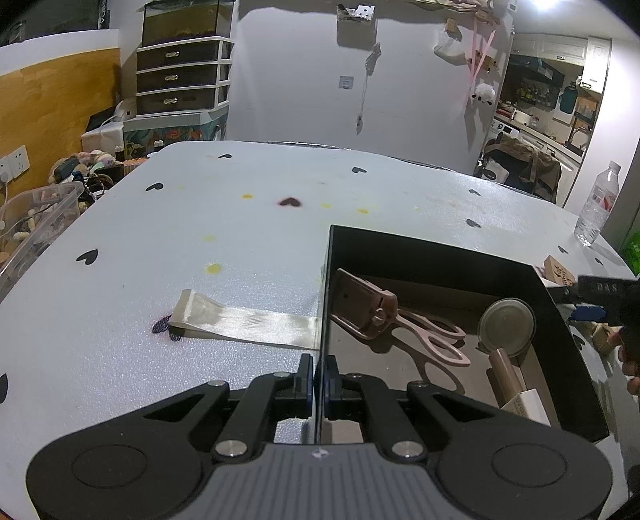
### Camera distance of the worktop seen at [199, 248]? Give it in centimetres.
29.5 cm

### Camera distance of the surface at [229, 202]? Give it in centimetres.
37.5 cm

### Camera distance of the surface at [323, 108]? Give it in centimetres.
105.3 cm

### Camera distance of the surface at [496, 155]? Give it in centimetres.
106.3 cm

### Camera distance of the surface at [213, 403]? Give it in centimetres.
7.6 cm

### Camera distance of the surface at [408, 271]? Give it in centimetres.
24.6 cm

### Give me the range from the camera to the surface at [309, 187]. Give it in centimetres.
43.3 cm

